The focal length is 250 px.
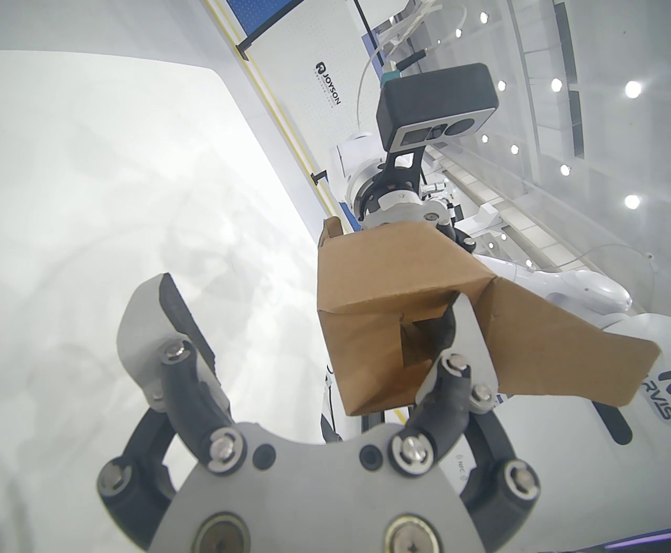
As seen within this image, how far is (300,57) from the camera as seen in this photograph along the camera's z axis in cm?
229.0

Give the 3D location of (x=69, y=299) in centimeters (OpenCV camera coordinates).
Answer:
(-19.1, 1.4, 17.9)

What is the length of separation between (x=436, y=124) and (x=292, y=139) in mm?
2986

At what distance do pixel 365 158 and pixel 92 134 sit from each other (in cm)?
28.3

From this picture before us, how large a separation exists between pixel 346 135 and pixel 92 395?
2.959 meters

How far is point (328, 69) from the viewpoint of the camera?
231.1cm

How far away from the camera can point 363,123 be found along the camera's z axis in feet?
8.313

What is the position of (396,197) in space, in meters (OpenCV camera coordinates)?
(0.069, -0.076, 0.227)

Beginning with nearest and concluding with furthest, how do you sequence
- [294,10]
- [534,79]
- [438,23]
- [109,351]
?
[109,351]
[294,10]
[534,79]
[438,23]

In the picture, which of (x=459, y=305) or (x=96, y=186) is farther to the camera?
(x=96, y=186)

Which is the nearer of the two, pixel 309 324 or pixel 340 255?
pixel 340 255

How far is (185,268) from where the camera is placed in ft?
0.948

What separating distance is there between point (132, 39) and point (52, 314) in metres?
1.743

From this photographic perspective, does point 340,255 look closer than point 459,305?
No

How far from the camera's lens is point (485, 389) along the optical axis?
0.080 m

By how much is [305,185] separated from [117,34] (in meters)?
1.915

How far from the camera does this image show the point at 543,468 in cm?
30.9

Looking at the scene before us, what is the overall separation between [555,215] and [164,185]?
20.546 feet

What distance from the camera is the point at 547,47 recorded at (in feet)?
10.565

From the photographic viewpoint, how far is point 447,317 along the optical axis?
0.359 ft

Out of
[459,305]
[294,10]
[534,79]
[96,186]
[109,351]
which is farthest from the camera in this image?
[534,79]

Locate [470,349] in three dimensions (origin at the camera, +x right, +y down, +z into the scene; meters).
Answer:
(0.056, 0.026, 0.092)

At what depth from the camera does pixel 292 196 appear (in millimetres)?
2307
